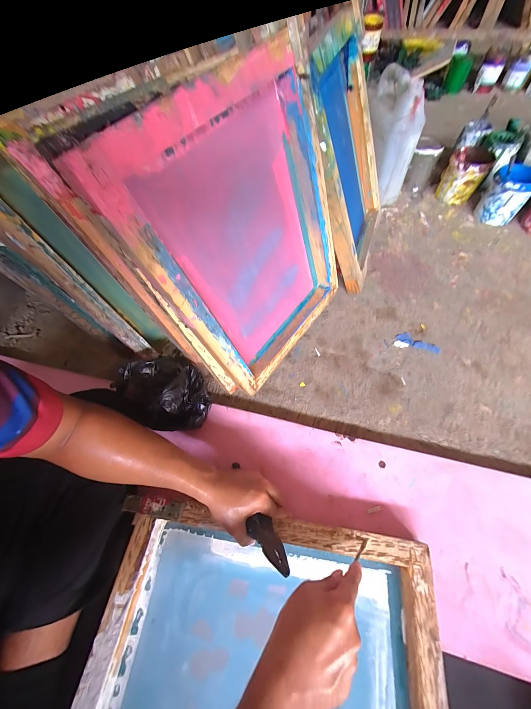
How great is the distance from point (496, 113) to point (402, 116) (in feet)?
3.113

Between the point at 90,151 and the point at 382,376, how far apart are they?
617mm

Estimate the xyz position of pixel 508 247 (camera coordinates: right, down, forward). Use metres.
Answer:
(0.728, -0.321, 0.770)

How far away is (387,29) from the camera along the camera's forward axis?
139.8 centimetres

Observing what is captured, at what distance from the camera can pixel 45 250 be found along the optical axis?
1.299 ft

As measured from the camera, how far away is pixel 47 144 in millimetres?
261

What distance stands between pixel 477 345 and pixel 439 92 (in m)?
1.491

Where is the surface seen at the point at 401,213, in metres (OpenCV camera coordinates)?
(0.463, -0.478, 0.876)

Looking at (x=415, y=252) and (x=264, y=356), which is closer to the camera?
(x=264, y=356)

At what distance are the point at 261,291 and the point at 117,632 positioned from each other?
0.593 m

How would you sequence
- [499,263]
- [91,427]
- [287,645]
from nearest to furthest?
[287,645]
[91,427]
[499,263]

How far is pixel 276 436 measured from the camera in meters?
0.526

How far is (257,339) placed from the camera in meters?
0.574

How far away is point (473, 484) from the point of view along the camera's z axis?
463 mm

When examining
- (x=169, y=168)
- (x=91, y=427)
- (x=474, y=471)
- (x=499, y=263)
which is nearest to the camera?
(x=169, y=168)

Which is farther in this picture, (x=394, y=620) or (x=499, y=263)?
(x=499, y=263)

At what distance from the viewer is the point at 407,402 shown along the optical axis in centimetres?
56.9

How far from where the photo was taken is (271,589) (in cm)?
41.0

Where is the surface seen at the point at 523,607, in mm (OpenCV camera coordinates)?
(383, 376, 382)

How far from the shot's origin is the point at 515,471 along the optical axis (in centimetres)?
47.6

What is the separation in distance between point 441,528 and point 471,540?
47 millimetres

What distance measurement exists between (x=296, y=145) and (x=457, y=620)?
30.71 inches

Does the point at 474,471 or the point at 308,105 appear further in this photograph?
the point at 474,471
